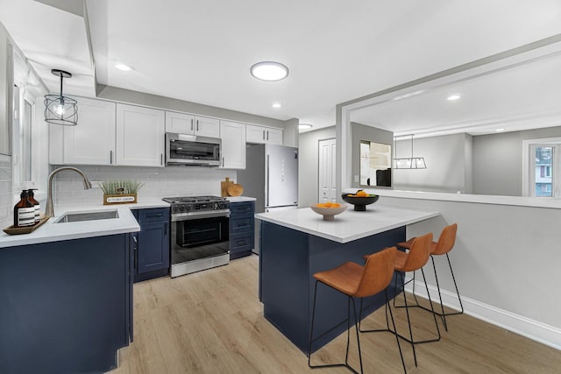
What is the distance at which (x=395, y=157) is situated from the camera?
343cm

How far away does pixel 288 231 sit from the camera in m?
1.80

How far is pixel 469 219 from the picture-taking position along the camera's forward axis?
2.24 metres

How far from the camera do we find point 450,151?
324cm

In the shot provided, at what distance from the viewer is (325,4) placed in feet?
5.11

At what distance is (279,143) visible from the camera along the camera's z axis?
4551 mm

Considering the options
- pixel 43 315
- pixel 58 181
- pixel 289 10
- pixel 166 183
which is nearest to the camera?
pixel 43 315

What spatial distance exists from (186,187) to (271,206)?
1.39 m

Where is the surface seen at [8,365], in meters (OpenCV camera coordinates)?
(-1.43, 0.94, 1.25)

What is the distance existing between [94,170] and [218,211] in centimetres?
167

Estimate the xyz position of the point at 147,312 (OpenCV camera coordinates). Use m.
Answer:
(-1.24, 1.17, 2.21)

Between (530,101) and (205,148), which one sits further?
(205,148)

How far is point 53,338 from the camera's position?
1.34 m

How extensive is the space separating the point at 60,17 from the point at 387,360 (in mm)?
2961

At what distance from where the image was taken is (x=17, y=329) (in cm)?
126

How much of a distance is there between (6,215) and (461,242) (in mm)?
3591

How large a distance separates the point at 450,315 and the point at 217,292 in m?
2.29

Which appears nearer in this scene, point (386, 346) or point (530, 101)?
point (386, 346)

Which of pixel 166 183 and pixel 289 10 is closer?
pixel 289 10

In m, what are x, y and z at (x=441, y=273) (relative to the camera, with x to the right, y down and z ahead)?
(1.63, 0.88, 2.41)

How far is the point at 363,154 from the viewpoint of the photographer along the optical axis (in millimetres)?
3490

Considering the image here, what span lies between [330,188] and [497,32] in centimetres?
385

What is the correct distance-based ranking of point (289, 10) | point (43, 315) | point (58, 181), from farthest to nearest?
point (58, 181) → point (289, 10) → point (43, 315)
